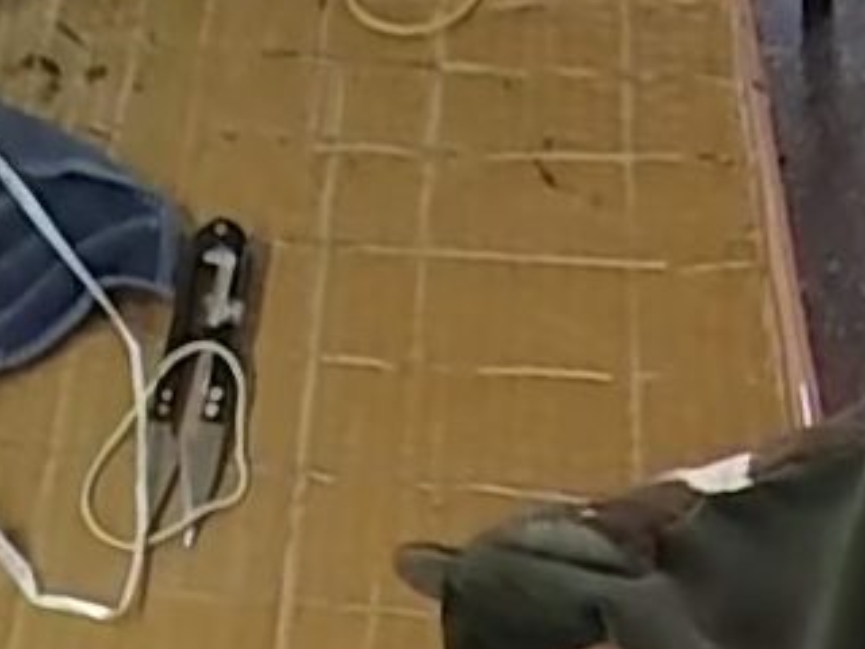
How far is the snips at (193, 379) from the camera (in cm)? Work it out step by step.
Edges: (218, 216), (183, 541)
Physical size ≈ 9.5 cm
Size in the image = √((218 − 183)² + (541 − 216)²) = 327 px
Focal length ≈ 1590 px
Distance = focal length × physical size ÷ size in the image = 1590 × 9.5 ÷ 327 = 46.2 cm
